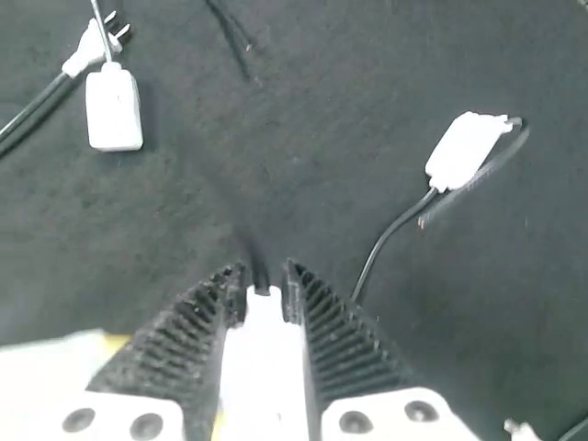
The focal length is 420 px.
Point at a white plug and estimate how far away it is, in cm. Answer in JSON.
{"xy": [466, 144], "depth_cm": 29.4}
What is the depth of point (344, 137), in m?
0.308
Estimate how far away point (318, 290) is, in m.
0.118
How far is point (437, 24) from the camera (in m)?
0.319
